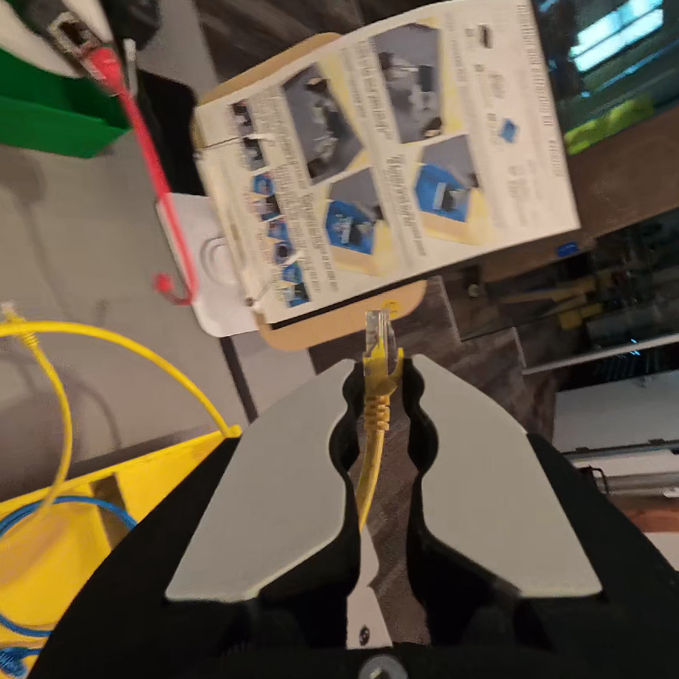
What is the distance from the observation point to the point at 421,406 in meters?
0.102

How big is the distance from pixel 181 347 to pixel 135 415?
118mm

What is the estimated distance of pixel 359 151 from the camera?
0.540 m

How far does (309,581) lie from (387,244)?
0.499 metres

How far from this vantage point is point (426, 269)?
521 mm

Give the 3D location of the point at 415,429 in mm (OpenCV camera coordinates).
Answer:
(19, 22, 98)

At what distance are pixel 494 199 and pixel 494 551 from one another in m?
0.519

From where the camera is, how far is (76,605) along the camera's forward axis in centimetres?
6.3

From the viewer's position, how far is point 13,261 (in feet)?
1.755

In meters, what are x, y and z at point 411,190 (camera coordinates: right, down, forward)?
(0.092, -0.175, 0.525)

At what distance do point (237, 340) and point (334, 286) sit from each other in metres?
0.234

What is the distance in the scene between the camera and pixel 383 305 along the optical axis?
1.789 feet

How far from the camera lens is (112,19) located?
708 millimetres

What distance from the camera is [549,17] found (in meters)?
5.130

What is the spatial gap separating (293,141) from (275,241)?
12.1 centimetres

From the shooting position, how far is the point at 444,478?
79mm

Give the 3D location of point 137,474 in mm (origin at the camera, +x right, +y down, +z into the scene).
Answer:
(-245, 172, 543)

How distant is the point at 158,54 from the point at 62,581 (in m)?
0.764
